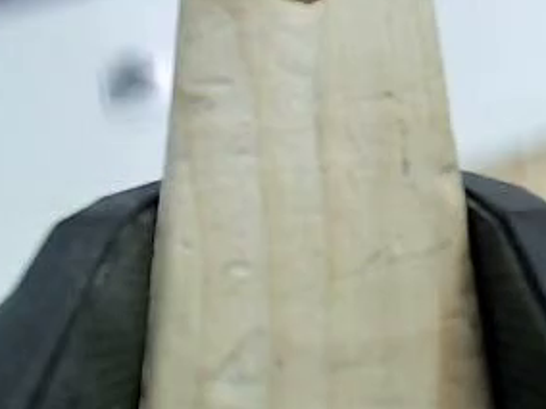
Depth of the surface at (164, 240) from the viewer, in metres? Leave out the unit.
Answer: 0.078
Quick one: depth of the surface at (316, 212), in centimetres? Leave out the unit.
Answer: 7.7
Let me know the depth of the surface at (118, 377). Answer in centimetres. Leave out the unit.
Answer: 6.9
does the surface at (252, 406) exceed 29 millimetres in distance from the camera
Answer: yes
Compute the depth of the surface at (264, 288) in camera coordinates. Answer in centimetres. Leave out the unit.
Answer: 7.4
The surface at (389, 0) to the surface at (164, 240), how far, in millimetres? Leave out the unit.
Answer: 49
